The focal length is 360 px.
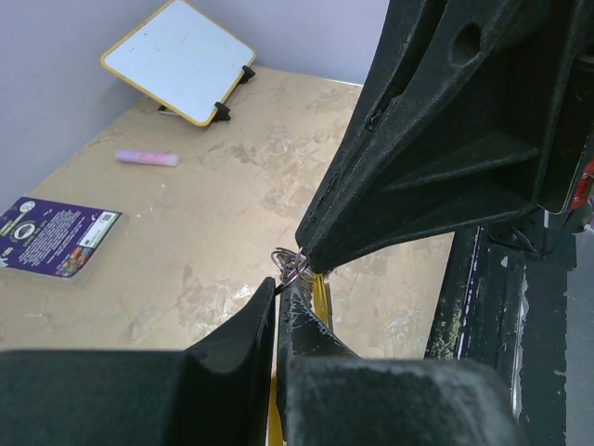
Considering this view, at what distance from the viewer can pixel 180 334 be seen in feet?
1.492

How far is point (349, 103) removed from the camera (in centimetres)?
74.1

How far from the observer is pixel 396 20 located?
10.5cm

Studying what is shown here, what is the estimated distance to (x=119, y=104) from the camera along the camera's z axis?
0.762m

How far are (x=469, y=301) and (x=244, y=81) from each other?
2.136 ft

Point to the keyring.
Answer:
[290, 262]

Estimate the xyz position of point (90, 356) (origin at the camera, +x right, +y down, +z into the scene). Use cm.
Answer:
(-2.0, 1.2, 3.4)

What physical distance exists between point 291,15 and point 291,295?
2.692 ft

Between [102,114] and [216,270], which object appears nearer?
[216,270]

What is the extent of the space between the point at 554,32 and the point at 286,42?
84.9cm

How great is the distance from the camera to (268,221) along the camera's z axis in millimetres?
561

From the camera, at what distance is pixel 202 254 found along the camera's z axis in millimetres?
529

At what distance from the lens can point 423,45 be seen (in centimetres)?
10.3

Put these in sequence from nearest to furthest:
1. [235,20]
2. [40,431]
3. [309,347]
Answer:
[40,431]
[309,347]
[235,20]

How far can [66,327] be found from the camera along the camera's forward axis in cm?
46.9

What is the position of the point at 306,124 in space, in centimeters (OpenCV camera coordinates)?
(1.0, -19.7, 70.4)

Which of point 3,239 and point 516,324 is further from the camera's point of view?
point 3,239
